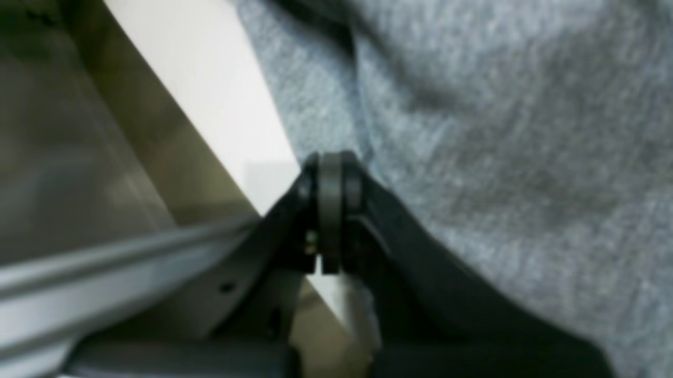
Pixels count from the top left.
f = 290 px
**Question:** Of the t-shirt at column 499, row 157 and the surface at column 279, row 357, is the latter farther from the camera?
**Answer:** nope

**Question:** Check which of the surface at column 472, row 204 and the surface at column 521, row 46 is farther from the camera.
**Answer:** the surface at column 472, row 204

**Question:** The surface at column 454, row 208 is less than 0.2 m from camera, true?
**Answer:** yep

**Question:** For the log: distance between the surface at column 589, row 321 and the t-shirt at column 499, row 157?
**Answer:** 0.065 m

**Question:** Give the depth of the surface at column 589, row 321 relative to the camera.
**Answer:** 0.099 m

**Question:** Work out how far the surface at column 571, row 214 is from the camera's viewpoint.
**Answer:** 0.099 m

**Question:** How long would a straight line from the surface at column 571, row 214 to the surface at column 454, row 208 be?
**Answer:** 0.038 m

